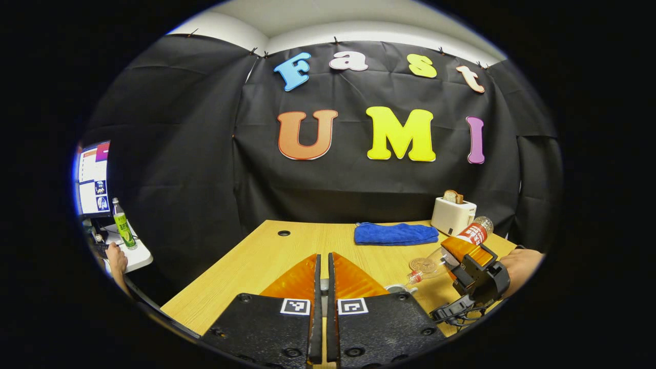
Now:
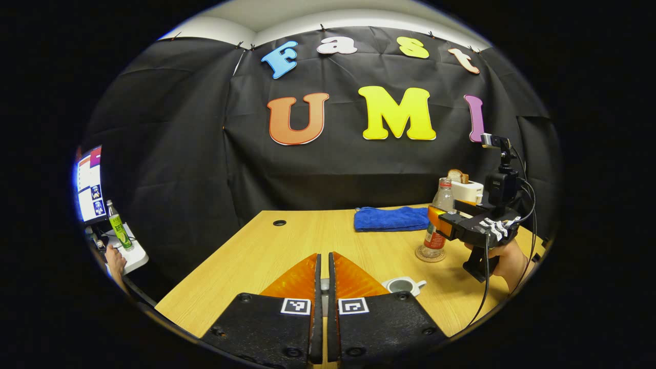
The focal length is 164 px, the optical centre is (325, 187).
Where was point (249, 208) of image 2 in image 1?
[253, 217]
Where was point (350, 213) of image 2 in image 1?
[350, 227]
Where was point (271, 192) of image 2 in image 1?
[275, 203]
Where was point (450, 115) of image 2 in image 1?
[451, 136]
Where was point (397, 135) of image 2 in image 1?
[399, 156]
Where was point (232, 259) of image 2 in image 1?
[239, 265]
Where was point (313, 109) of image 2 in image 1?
[322, 126]
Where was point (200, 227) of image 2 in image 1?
[203, 231]
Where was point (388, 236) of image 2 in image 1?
[385, 249]
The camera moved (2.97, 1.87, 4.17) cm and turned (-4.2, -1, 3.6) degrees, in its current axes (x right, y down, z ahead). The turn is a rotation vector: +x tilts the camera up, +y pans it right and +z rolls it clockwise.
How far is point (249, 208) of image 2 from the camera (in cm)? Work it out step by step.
Same point in image 1: (253, 217)
Lens distortion: too large to triangulate
Depth by eye ~ 79.4 cm
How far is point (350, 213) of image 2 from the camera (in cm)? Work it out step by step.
Same point in image 1: (350, 227)
Lens distortion: too large to triangulate
Depth by eye ~ 68.8 cm
